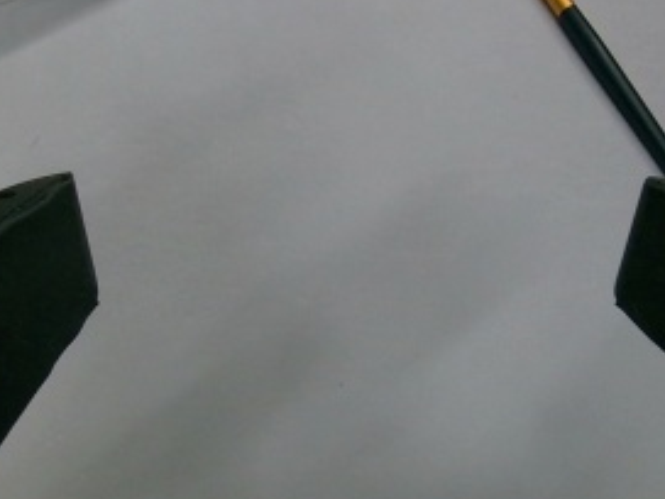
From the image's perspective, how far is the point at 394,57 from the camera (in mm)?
199

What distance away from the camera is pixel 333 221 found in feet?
0.56

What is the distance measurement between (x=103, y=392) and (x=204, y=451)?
0.108 feet

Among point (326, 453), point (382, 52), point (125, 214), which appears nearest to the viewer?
point (326, 453)

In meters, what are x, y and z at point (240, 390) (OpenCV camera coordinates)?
(-0.026, 0.040, 0.150)

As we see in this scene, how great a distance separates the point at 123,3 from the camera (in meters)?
0.20

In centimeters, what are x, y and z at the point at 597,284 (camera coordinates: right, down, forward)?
(8.4, 1.1, 16.9)

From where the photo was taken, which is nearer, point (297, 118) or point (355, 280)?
point (355, 280)

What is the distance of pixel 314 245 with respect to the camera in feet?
0.55

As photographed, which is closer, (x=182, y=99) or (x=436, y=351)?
(x=436, y=351)

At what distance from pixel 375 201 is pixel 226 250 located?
0.166 ft

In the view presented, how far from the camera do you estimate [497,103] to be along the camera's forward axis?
19.3 cm

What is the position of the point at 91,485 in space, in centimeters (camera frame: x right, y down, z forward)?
(-6.3, 6.2, 13.8)

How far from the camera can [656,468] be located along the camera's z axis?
0.15m

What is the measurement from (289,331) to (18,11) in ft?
0.53

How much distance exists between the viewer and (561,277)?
0.17 meters

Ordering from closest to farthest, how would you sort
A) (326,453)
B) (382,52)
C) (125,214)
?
(326,453) → (125,214) → (382,52)

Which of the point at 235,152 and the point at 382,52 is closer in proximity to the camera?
the point at 235,152

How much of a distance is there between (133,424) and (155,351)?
2.0 centimetres

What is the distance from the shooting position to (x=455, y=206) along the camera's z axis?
17.6 cm

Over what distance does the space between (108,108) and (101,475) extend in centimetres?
11.8

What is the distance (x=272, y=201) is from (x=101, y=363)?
0.07 meters

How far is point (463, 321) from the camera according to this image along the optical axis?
161 millimetres
